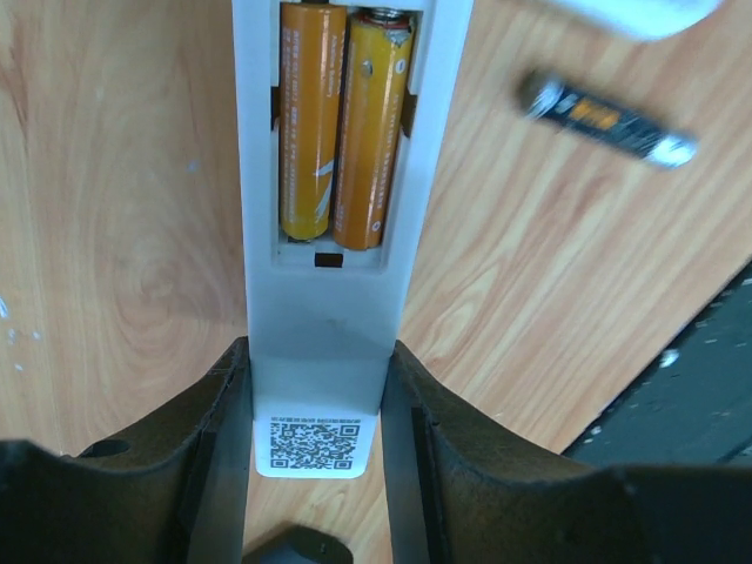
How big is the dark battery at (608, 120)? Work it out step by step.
Physical span: about 4.3 cm
Endpoints: (520, 87), (694, 153)
Span in pixels = sqrt((694 - 520)^2 + (153 - 87)^2) = 186 px
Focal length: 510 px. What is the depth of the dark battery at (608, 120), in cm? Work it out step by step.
Distance from the camera = focal length * physical span / span in pixels = 510 * 4.3 / 186 = 11.8 cm
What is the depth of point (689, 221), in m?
0.139
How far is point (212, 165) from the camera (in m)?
0.125
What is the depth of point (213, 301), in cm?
15.3
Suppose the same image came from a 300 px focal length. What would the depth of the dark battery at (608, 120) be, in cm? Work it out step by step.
Distance from the camera = focal length * physical span / span in pixels = 300 * 4.3 / 186 = 6.9 cm
